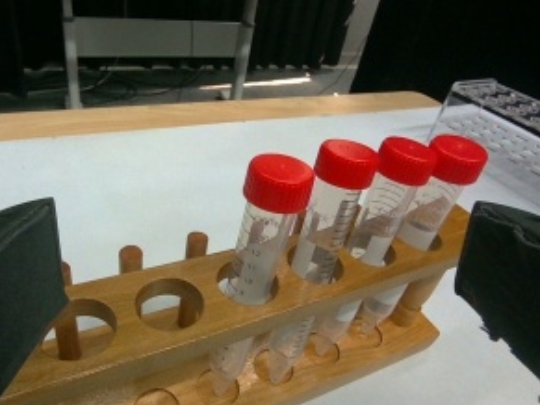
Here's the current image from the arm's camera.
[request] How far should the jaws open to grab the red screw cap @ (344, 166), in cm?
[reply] 2.0 cm
